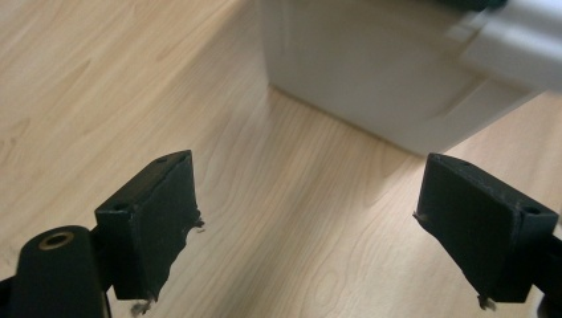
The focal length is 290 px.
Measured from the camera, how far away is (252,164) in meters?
0.232

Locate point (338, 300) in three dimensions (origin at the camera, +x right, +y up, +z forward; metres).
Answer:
(0.040, -0.097, 0.197)

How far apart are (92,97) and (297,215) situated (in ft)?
0.686

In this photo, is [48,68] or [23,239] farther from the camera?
[48,68]

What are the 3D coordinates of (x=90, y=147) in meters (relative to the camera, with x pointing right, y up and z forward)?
(-0.159, 0.010, 0.238)

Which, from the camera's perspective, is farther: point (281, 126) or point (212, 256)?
point (281, 126)

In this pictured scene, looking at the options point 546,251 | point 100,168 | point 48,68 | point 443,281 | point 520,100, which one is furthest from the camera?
point 48,68

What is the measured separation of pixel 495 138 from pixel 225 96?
0.231 m

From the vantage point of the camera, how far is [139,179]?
79 mm

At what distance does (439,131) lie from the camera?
19.0cm

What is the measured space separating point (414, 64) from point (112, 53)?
0.265m

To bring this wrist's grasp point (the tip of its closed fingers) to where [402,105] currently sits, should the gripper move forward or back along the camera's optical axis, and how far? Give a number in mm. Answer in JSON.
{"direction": "forward", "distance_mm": 74}

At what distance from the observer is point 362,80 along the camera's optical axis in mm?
186

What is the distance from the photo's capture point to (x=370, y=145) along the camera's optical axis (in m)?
0.237

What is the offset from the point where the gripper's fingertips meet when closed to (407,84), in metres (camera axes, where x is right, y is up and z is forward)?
(0.065, 0.052, 0.055)

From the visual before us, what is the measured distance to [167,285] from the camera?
20.1 cm

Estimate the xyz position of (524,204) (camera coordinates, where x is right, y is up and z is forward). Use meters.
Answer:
(0.056, -0.011, 0.066)

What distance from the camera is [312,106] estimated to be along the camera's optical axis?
25.0 cm

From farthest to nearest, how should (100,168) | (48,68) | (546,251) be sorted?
(48,68) > (100,168) > (546,251)

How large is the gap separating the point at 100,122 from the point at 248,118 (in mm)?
128

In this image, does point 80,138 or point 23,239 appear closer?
point 23,239

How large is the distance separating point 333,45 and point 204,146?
128 mm

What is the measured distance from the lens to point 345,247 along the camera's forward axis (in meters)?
0.209

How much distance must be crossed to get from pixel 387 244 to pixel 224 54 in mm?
215

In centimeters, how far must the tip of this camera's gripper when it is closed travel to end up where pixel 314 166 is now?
11.9

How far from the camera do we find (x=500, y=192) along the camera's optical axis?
71 millimetres

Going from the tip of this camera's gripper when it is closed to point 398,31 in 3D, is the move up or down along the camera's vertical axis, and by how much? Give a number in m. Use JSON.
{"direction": "up", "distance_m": 0.070}
